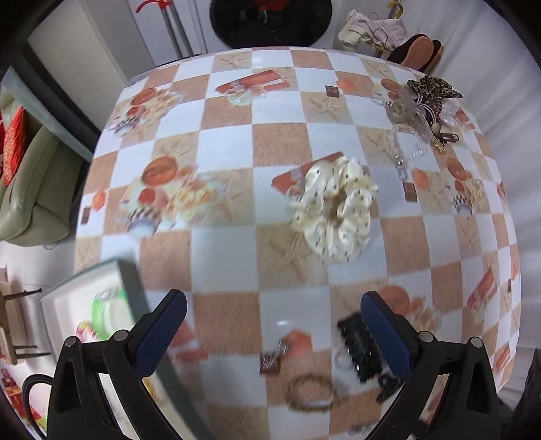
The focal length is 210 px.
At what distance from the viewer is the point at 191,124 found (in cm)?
23.7

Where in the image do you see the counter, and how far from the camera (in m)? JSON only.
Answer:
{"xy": [237, 142], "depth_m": 0.229}

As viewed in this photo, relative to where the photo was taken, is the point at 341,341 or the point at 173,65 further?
the point at 173,65

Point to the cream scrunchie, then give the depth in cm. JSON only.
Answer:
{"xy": [333, 210], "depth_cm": 18.4}

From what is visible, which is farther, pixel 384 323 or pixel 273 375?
pixel 273 375

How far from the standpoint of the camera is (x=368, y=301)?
0.095 metres

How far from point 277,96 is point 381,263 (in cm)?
25.1

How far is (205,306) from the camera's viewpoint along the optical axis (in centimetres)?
18.9

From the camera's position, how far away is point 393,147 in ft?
0.759

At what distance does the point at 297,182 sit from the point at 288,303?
0.408ft

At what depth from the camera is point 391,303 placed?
188 millimetres

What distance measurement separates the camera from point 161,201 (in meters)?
0.214

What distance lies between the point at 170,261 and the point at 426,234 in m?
0.296

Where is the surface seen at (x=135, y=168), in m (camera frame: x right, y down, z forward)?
(-0.182, -0.083, 0.224)

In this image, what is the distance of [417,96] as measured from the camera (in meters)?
0.251

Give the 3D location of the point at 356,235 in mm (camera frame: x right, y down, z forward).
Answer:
(79, 4, 186)

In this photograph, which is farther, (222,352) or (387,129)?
(387,129)

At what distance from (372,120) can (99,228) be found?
0.402m

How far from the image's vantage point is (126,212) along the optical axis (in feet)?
0.692
